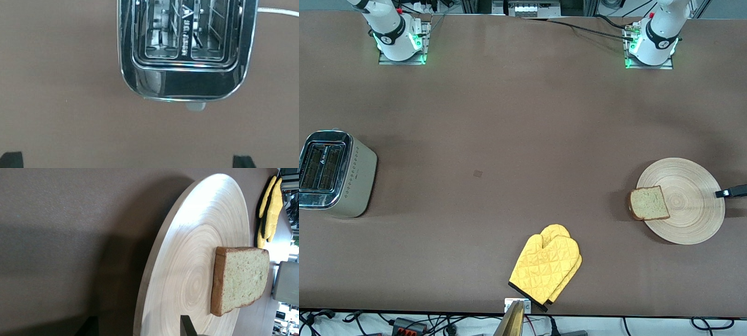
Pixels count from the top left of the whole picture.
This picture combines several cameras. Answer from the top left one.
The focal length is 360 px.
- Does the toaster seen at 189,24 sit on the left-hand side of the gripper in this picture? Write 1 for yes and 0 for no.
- 0
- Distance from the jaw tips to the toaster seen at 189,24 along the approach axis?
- about 24.0 centimeters
